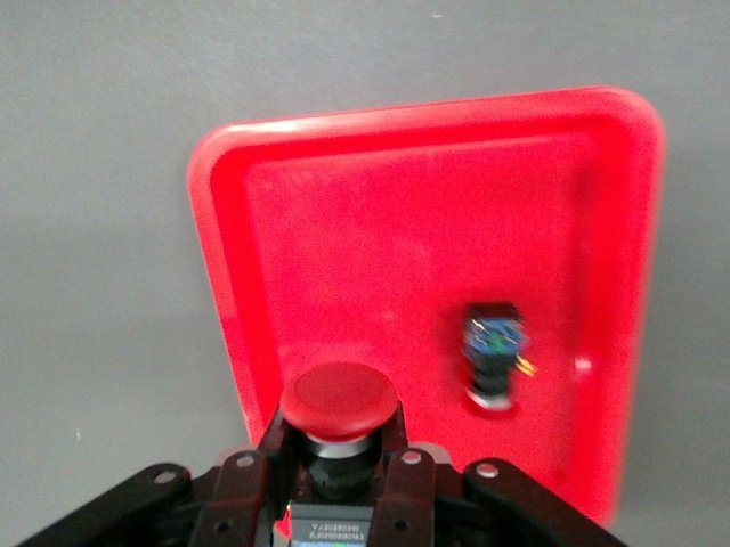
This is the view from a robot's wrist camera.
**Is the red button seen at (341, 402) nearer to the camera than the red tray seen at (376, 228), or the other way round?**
red button

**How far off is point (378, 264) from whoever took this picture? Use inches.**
11.7

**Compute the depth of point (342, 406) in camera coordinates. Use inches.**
5.7

